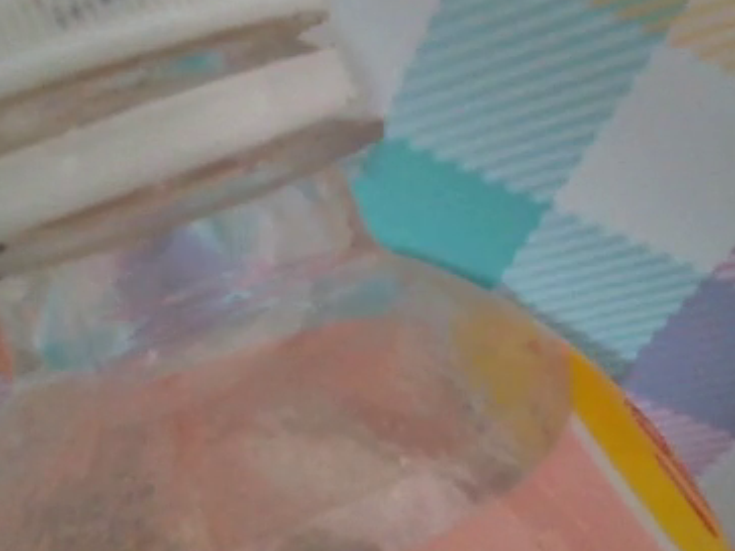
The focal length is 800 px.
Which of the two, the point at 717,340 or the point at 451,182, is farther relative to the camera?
the point at 717,340

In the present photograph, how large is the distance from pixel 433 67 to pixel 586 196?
0.094 meters

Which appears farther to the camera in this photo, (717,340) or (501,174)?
(717,340)

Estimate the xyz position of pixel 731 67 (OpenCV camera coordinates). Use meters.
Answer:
(0.147, -0.084, 0.325)

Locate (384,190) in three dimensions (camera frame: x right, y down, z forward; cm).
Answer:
(0.8, -4.0, 38.1)

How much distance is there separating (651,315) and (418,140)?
153mm

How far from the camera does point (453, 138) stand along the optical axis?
0.360 m

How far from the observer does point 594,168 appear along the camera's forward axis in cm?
36.0

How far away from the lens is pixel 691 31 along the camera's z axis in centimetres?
31.8

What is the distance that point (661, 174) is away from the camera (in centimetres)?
35.8

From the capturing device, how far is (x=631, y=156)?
1.162ft

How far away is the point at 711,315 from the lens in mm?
402

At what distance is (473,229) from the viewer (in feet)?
1.273

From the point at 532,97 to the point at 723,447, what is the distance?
0.250 m

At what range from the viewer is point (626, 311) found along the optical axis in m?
0.406

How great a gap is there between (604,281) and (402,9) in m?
0.168

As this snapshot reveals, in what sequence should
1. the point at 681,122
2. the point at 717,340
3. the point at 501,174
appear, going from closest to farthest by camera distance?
the point at 681,122 < the point at 501,174 < the point at 717,340
